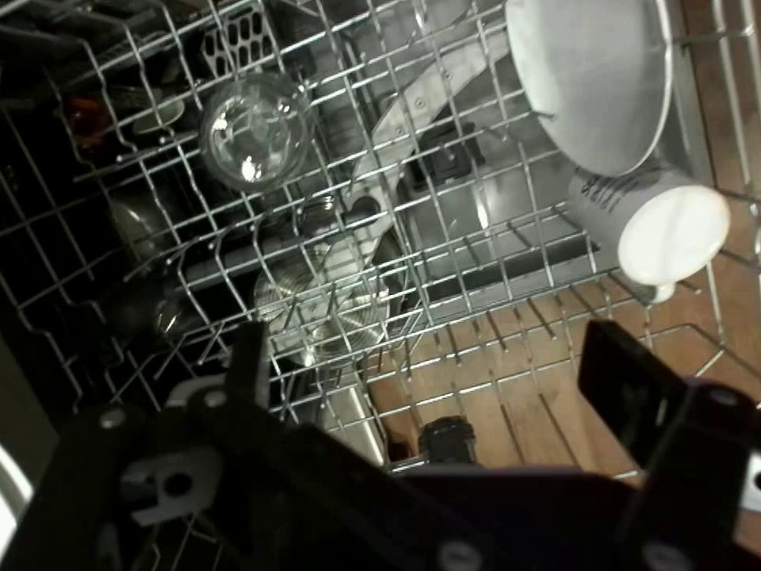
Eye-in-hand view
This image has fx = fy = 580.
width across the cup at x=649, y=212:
0.082 metres
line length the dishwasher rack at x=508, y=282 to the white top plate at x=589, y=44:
0.245 metres
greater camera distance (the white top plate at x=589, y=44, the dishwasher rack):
The dishwasher rack
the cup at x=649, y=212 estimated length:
0.124 metres
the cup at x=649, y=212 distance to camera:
0.423 metres
